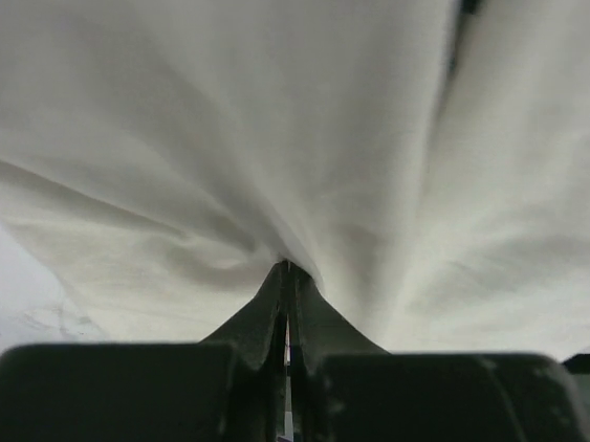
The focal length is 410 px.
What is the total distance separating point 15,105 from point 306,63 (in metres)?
0.07

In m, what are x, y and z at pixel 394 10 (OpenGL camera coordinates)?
(0.018, 0.037, -0.072)

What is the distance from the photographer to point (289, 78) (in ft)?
0.28

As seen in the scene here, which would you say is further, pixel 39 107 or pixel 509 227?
pixel 509 227

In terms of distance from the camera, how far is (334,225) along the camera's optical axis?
4.75 inches

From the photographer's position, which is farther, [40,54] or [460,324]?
[460,324]

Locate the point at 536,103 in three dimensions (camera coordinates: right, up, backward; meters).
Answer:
(0.052, 0.026, -0.089)

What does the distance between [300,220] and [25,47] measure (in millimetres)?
79

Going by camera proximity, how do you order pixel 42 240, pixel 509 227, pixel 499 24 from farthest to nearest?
1. pixel 42 240
2. pixel 509 227
3. pixel 499 24

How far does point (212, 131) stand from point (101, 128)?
29 mm

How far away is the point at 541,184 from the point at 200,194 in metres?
0.10

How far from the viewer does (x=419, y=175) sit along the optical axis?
10.3cm

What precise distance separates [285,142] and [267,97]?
0.01 m

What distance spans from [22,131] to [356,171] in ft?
0.28

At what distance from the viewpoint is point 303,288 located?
0.11 m

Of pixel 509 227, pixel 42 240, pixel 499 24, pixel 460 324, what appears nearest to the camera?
pixel 499 24

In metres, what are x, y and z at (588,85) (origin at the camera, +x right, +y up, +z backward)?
(0.062, 0.028, -0.085)

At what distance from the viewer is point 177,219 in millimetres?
130

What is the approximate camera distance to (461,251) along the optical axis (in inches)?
5.25

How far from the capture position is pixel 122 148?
0.354 ft

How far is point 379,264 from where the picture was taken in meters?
0.13

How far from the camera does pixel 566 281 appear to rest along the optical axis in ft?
0.49

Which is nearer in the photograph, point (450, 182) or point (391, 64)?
point (391, 64)
